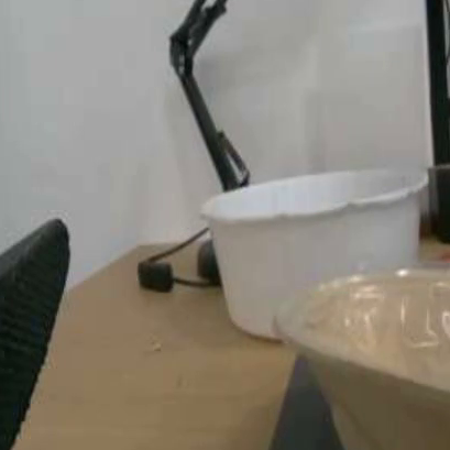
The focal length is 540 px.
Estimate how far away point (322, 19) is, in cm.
82.0
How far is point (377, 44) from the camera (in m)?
0.76
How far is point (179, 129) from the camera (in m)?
0.89
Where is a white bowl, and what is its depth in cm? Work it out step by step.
Position in the image: (295, 233)
Opposite edges: (220, 273), (419, 219)
Size in pixels = √((419 - 220)² + (273 - 219)²) = 206 px
Actual size ≈ 18.1 cm
Distance = focal length · actual size / size in pixels = 540 · 18.1 / 206 = 47.4 cm
